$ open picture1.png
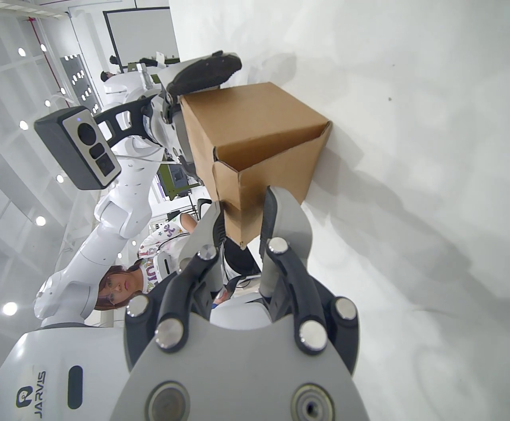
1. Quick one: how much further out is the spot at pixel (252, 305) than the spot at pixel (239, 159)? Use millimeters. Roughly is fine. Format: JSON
{"value_mm": 437}
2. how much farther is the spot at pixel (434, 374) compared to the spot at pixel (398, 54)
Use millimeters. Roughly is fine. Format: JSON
{"value_mm": 24}
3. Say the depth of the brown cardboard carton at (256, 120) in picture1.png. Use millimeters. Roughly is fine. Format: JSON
{"value_mm": 118}
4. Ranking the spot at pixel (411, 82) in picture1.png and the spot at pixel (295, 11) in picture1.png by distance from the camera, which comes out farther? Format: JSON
{"value": "spot at pixel (295, 11) in picture1.png"}
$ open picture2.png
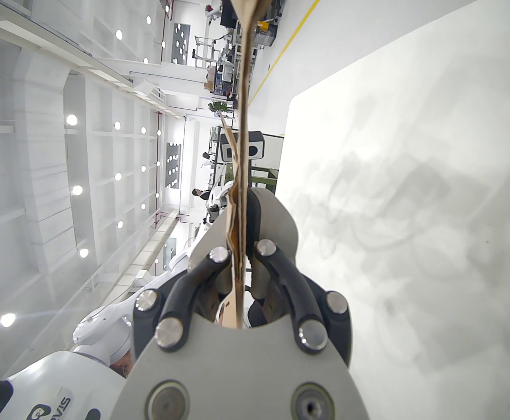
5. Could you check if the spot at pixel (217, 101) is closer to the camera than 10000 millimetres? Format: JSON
{"value": true}
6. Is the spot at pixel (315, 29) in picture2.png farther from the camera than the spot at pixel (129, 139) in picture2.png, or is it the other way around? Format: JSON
{"value": "spot at pixel (129, 139) in picture2.png"}
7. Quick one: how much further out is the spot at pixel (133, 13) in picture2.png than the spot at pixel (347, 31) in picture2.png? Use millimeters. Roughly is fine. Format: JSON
{"value_mm": 3094}
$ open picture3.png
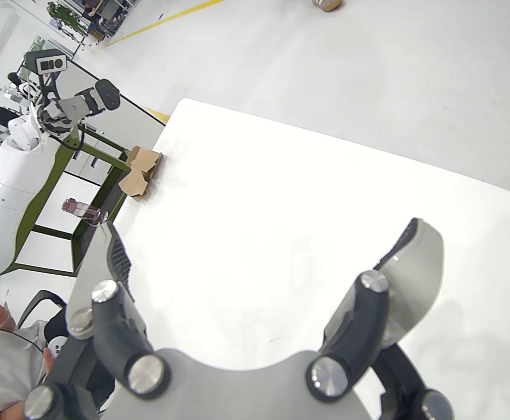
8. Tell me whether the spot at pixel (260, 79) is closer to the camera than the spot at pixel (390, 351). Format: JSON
{"value": false}
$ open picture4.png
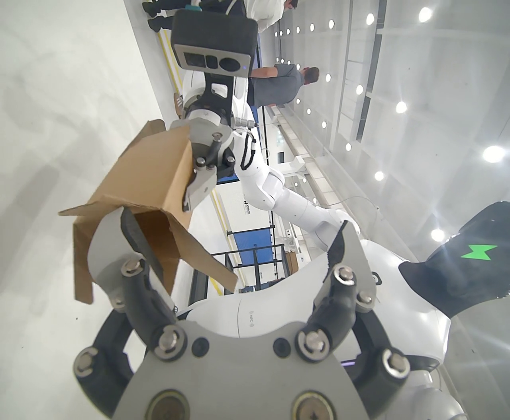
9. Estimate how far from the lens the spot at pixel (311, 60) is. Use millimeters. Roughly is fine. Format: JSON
{"value_mm": 4793}
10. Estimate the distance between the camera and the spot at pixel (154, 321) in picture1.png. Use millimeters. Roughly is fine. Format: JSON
{"value_mm": 65}
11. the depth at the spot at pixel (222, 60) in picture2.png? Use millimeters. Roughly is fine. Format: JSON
{"value_mm": 4947}
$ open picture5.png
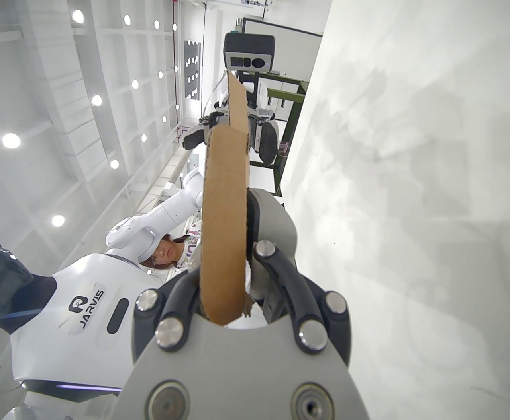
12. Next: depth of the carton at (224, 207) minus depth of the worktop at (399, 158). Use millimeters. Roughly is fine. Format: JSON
{"value_mm": -131}
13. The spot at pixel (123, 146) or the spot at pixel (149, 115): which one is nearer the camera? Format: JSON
{"value": "spot at pixel (123, 146)"}
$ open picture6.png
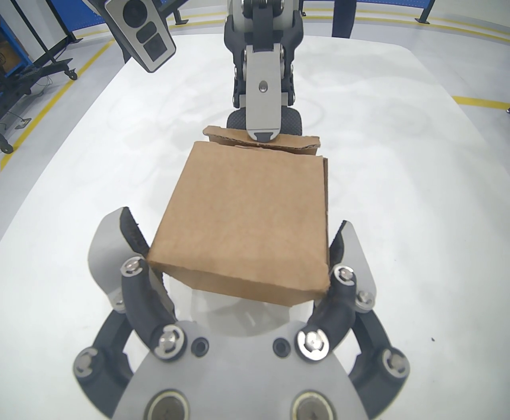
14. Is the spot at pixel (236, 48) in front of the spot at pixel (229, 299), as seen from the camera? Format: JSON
{"value": true}
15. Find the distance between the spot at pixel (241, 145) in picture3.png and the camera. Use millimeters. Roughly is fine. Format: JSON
{"value_mm": 494}
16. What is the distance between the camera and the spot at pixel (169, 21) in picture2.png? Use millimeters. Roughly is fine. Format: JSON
{"value_mm": 5436}
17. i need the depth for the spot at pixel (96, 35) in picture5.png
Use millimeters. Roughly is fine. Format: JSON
{"value_mm": 3456}
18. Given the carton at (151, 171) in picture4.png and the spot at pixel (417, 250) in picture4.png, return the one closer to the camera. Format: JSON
{"value": "carton at (151, 171) in picture4.png"}
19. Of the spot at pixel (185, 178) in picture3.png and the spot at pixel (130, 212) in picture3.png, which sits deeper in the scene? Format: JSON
{"value": "spot at pixel (130, 212) in picture3.png"}
